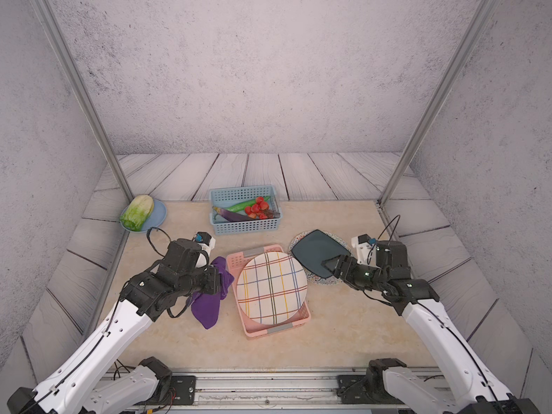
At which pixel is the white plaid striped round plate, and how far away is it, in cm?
(272, 288), 90.5 cm
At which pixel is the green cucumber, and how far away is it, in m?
(237, 208), 1.184 m
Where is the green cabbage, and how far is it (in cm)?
(143, 205), 114.9 cm
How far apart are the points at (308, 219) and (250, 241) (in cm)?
27.9
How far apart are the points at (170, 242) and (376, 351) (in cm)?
72.4
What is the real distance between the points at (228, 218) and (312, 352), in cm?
59.9
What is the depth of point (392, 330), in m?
0.856
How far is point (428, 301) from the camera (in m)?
0.525
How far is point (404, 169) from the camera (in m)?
1.106
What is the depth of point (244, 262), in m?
0.984
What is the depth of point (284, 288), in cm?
88.9
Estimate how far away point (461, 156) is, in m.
0.827
